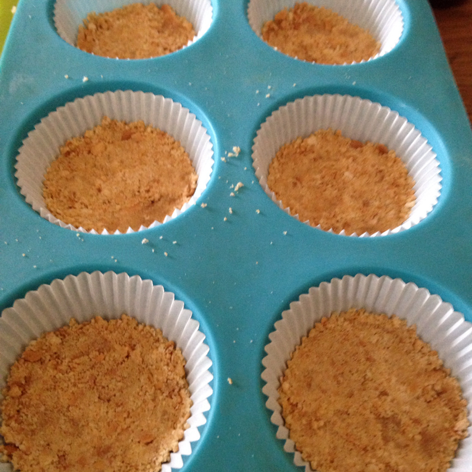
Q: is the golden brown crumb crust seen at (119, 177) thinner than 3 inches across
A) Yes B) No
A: A
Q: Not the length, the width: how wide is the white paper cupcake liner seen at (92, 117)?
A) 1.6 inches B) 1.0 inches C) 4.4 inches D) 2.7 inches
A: D
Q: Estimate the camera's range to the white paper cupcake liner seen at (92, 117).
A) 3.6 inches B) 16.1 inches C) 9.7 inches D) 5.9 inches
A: C
